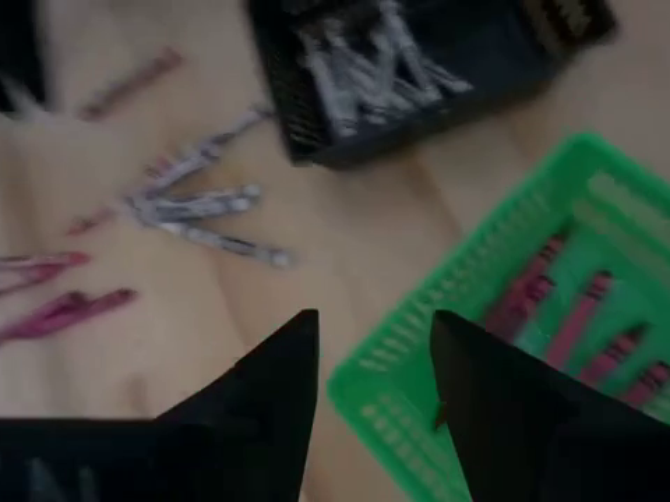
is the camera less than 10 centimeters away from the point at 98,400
nope

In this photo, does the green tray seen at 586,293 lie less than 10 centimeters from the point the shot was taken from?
nope

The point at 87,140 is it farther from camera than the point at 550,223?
yep

